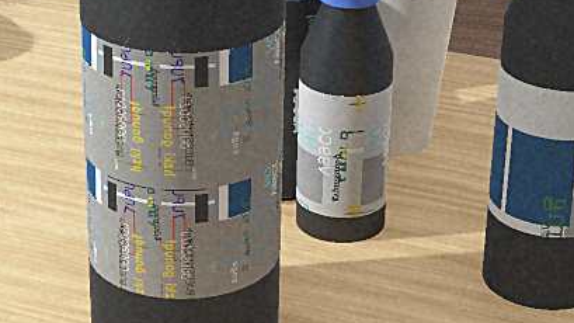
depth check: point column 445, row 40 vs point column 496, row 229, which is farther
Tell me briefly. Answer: That would be point column 445, row 40.
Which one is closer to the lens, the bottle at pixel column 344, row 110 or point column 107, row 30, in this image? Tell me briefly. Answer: Going with point column 107, row 30.
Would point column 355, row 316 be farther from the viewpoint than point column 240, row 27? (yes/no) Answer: Yes
